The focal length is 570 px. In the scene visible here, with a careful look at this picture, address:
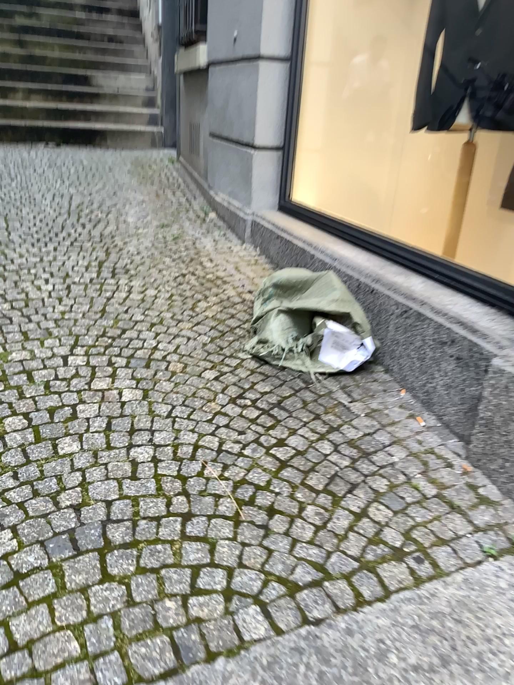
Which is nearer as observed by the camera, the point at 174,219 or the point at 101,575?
the point at 101,575

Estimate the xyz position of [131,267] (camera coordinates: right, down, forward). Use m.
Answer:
(-0.55, -0.30, 2.53)

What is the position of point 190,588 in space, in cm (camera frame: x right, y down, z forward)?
(-12, 48, 107)

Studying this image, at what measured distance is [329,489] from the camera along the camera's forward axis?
4.44ft

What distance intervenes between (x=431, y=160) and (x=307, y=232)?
89 cm

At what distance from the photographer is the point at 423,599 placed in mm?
1082

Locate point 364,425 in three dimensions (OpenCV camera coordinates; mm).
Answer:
(302, 253, 1597)

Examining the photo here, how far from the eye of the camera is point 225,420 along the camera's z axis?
1.58 meters

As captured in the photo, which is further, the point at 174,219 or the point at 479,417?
the point at 174,219

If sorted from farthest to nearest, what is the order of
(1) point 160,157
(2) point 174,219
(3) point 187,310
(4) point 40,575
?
(1) point 160,157 → (2) point 174,219 → (3) point 187,310 → (4) point 40,575

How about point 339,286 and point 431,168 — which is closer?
point 339,286

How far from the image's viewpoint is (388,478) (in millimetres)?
1398

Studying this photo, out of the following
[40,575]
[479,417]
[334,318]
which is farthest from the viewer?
[334,318]

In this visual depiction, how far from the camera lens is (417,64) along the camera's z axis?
2.65 meters

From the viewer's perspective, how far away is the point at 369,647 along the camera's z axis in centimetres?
100

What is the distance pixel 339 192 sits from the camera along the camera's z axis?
3117 millimetres

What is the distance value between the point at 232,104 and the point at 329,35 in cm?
63

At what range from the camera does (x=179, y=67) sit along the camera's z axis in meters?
4.12

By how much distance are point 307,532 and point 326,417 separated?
0.45m

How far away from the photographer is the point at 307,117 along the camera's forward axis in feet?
9.43

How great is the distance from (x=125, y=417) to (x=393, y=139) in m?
2.26

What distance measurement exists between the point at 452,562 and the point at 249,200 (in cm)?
230

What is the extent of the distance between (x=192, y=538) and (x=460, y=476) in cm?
68
